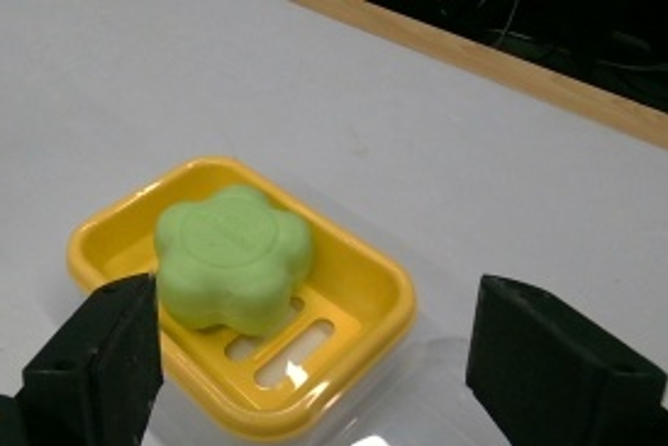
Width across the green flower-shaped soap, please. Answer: 6.0 cm
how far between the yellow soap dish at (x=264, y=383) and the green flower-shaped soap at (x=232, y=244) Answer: 5.6 cm
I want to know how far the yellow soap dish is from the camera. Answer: 21.0 cm
